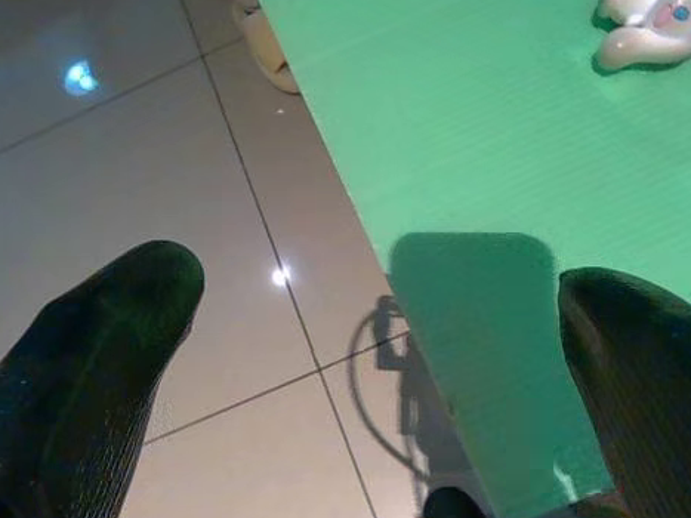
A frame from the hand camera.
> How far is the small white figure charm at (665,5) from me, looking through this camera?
About 6.9 in from the camera.
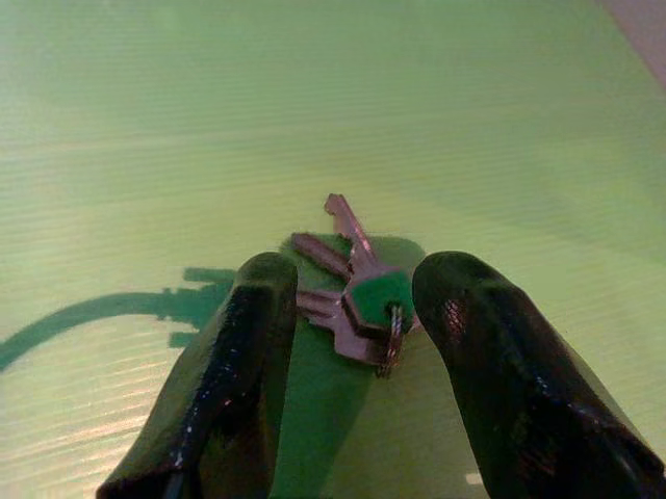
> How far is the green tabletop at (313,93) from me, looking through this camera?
About 6.3 in from the camera.
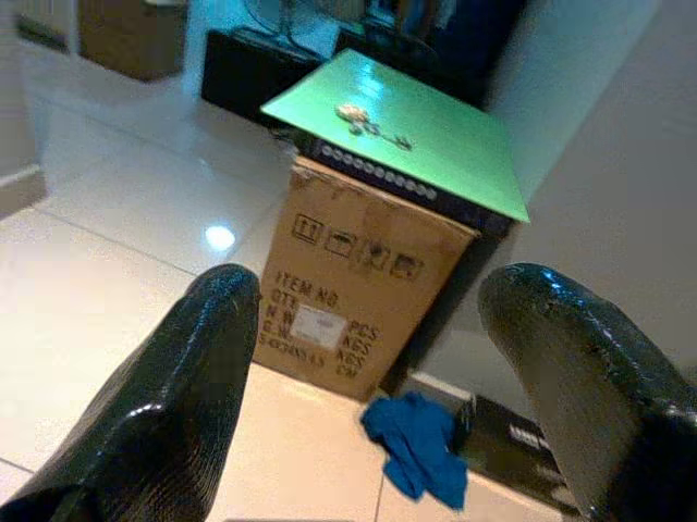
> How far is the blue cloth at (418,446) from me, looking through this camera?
About 35.4 in from the camera.
